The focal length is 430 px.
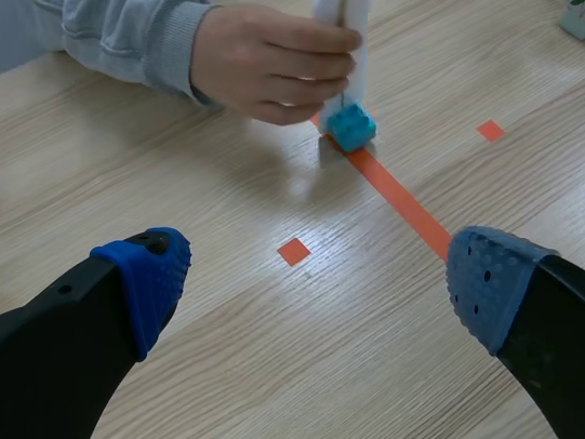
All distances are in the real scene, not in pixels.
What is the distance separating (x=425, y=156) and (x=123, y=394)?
1.032 ft

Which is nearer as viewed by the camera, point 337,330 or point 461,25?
point 337,330

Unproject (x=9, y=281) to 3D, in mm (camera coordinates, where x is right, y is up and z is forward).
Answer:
(-240, -53, 351)

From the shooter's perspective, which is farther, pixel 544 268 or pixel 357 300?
pixel 357 300

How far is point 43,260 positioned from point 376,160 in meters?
0.305

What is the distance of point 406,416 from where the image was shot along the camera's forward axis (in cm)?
27.9

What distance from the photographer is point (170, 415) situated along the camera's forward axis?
0.289 metres

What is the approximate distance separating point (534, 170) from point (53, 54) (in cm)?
53.2

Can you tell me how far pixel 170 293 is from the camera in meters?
0.112

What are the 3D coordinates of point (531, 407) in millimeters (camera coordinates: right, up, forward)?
(157, -124, 277)

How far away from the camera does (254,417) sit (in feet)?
0.935

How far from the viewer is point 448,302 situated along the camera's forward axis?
0.316 metres

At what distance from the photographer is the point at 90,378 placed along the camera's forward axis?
86mm

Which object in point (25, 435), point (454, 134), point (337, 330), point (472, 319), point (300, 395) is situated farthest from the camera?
point (454, 134)

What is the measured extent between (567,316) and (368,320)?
23.7 cm

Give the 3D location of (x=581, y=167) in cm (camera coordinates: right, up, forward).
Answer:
(24.9, 4.5, 36.8)

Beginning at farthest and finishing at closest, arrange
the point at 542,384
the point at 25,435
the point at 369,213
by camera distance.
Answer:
the point at 369,213, the point at 542,384, the point at 25,435

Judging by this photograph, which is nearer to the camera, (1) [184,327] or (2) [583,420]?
(2) [583,420]

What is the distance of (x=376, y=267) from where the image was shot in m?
0.335

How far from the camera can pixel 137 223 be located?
1.219 feet

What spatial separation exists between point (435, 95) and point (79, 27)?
337 mm

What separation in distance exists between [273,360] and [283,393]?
2.4 cm

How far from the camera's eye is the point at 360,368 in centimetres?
29.7
